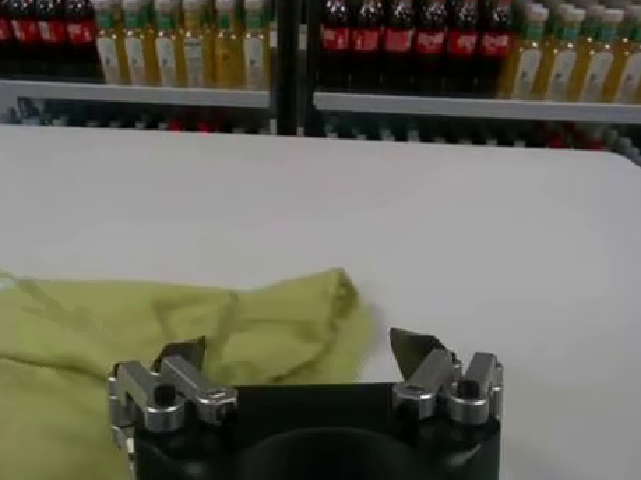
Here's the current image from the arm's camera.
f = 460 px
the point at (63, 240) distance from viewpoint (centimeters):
41.0
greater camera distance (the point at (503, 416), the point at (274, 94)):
point at (274, 94)
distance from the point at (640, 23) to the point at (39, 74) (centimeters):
138.5
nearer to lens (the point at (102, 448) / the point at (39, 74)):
point at (102, 448)
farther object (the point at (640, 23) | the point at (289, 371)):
point at (640, 23)
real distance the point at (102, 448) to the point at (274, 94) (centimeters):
89.3
